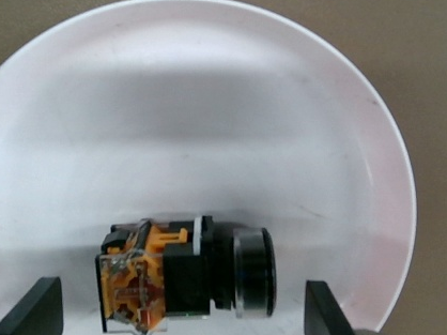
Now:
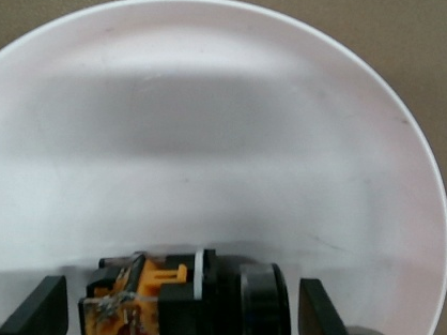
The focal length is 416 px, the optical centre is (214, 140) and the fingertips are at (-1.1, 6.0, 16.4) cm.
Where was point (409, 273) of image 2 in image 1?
[380, 238]
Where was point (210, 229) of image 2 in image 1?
[207, 198]
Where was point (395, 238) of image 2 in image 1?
[369, 207]
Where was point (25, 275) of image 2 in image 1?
[45, 240]
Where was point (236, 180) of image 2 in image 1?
[230, 155]
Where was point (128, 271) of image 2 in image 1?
[137, 234]
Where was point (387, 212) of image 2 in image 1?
[362, 184]
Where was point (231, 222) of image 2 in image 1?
[226, 192]
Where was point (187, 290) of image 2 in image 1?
[187, 248]
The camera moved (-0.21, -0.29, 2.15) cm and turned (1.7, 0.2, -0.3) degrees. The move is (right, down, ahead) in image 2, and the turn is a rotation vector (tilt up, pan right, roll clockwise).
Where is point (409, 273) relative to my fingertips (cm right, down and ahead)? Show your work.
Match in image 1: (380, 238)
Lens distortion: small
With the camera's turn undone = (380, 238) rotated by (-1.7, -0.2, 0.3) degrees = (379, 252)
Parallax in x = 379 - 409 = -30 px
Pixels from centre = 379 - 214 = 165 px
Depth = (focal length * move right - pixels from centre * move ahead) / parallax = (416 * (-0.21) - 165 * 2.15) / (-30) = (-87.36 - 354.75) / (-30) = -442.11 / (-30) = 14.7 cm
Right of the camera = (x - centre x) * depth / focal length = (409 - 214) * 14.7 / 416 = 6.9 cm
Down from the camera = (y - centre y) * depth / focal length = (273 - 140) * 14.7 / 416 = 4.7 cm
From the fingertips = (right, down, depth) - fingertips = (6.9, 4.7, 14.7) - (-1.1, 6.0, 16.4) = (8.0, -1.3, -1.7) cm
Between the fingers? no
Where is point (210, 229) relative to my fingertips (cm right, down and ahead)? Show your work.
Match in image 1: (207, 198)
Lens distortion: small
With the camera's turn undone = (207, 198) rotated by (-1.7, -0.2, 0.3) degrees = (205, 211)
Parallax in y = 211 - 229 = -18 px
Pixels from centre = 211 - 140 = 71 px
Depth = (focal length * move down - pixels from centre * move ahead) / parallax = (416 * (-0.29) - 71 * 2.15) / (-18) = (-120.64 - 152.65) / (-18) = -273.29 / (-18) = 15.2 cm
Right of the camera = (x - centre x) * depth / focal length = (210 - 214) * 15.2 / 416 = -0.1 cm
Down from the camera = (y - centre y) * depth / focal length = (229 - 140) * 15.2 / 416 = 3.3 cm
From the fingertips = (right, down, depth) - fingertips = (-0.1, 3.3, 15.2) - (-1.1, 6.0, 16.4) = (1.0, -2.7, -1.2) cm
Between the fingers? no
